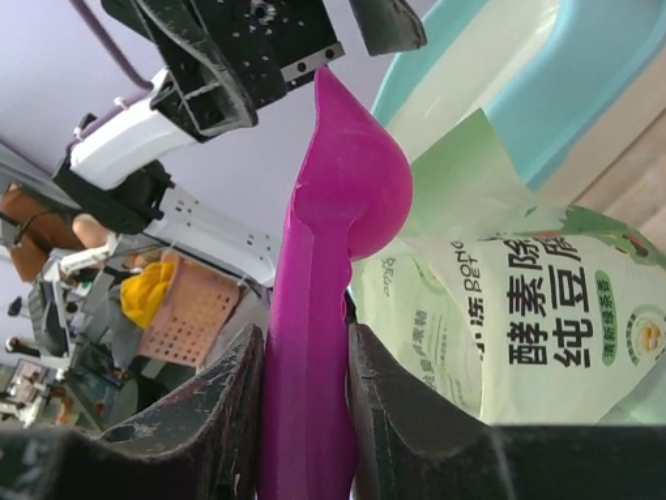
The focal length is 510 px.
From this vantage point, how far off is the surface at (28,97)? The range from the camera to the surface at (28,97) is 0.855 m.
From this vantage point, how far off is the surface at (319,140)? The range from the camera to the surface at (319,140) is 0.188 m.
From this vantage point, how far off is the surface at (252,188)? The range from the camera to the surface at (252,188) is 1.028 m.
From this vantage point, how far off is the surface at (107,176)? The range from the camera to the surface at (107,176) is 0.566 m.
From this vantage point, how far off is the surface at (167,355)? The range from the camera to the surface at (167,355) is 1.181 m.
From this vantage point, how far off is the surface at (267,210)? The range from the camera to the surface at (267,210) is 1.067 m.
